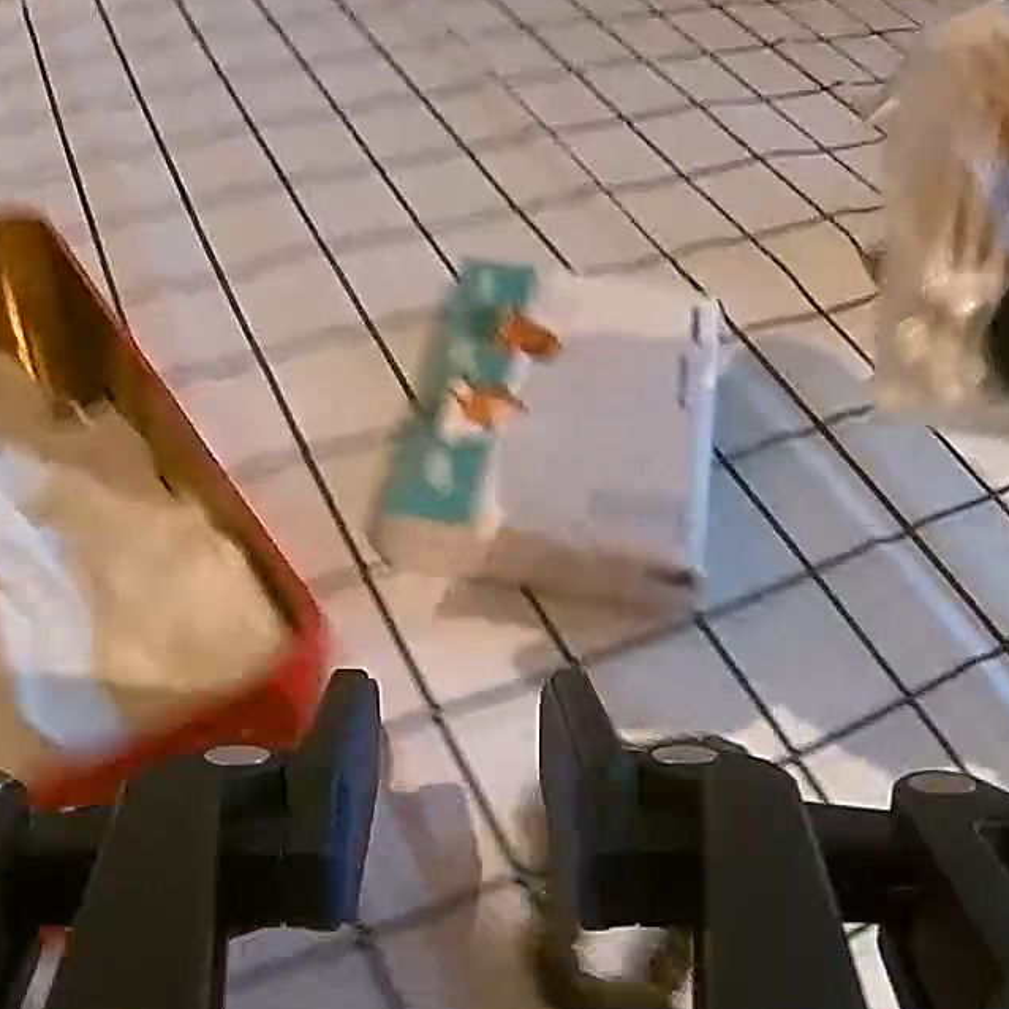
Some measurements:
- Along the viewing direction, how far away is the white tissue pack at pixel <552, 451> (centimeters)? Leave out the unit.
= 32.0
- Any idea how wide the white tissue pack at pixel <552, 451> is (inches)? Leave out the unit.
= 3.3
